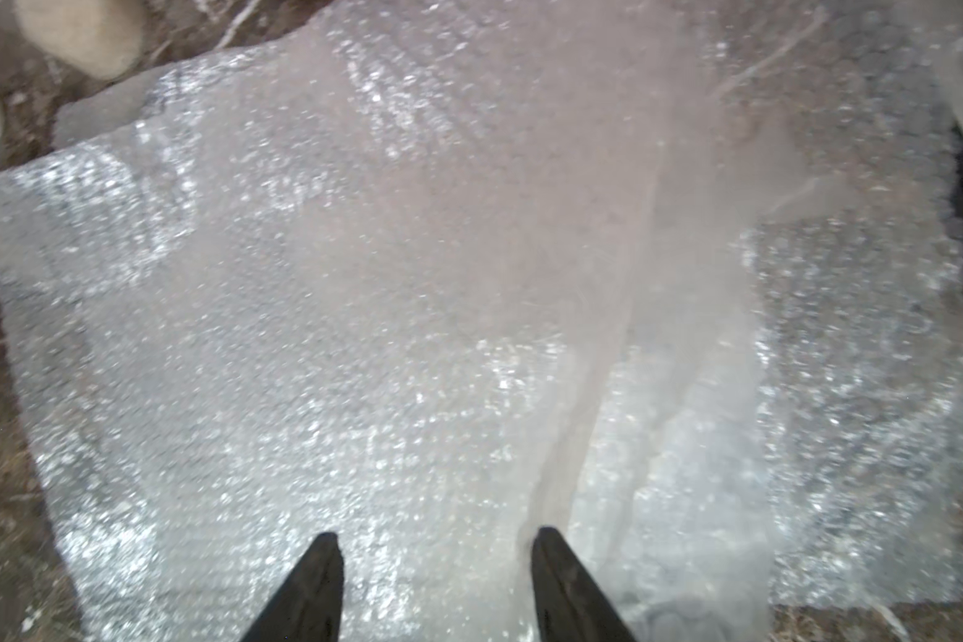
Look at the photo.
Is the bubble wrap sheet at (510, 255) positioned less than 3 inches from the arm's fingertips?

No.

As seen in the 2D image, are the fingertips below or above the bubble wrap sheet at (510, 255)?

Below.

